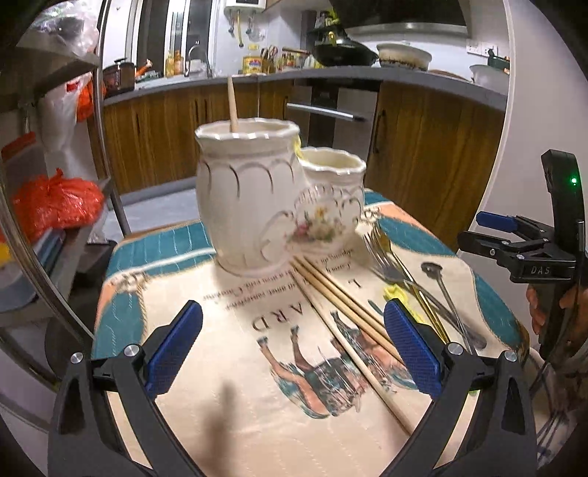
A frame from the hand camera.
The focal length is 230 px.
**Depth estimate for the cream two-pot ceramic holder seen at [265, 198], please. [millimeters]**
160 mm from the camera.

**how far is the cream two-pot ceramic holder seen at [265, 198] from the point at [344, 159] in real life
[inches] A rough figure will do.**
About 5 in apart.

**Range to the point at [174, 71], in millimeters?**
1301 mm.

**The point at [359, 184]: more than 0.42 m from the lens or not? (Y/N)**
N

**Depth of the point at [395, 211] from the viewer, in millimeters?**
334 mm or so.

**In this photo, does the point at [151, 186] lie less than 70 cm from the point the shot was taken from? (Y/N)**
N

